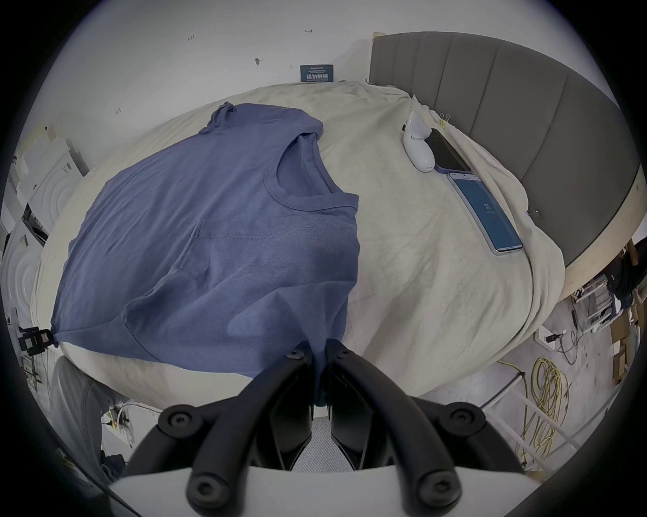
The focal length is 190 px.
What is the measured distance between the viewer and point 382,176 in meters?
0.23

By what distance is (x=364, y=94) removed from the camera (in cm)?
46.6

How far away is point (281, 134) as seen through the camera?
0.29 m

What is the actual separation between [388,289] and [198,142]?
47.2 centimetres

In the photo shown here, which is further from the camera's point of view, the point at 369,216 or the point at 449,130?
the point at 449,130

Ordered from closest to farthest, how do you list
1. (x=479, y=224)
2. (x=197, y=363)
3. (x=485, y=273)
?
1. (x=197, y=363)
2. (x=485, y=273)
3. (x=479, y=224)

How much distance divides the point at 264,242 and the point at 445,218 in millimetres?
205

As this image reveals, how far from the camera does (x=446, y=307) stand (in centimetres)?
14.9

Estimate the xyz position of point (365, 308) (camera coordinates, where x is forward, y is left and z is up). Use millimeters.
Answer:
(153, -35, -41)

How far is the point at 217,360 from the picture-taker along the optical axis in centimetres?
13.2

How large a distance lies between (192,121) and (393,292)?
2.661 ft

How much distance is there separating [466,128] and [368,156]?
0.909 feet

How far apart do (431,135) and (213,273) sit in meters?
0.44

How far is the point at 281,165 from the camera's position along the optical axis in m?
0.24

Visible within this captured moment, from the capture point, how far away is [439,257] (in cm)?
17.3

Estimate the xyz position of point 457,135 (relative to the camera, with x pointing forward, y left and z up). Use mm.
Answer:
(276, -273, 252)

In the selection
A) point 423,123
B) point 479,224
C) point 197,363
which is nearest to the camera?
point 197,363

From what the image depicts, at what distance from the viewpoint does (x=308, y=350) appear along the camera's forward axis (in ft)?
0.31

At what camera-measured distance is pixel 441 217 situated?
19.8cm

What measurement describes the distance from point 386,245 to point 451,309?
8.9 cm

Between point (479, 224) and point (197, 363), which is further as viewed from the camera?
point (479, 224)

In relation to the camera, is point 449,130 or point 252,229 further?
point 449,130

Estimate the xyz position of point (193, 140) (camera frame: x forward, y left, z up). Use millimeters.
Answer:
(332, 311, 283)
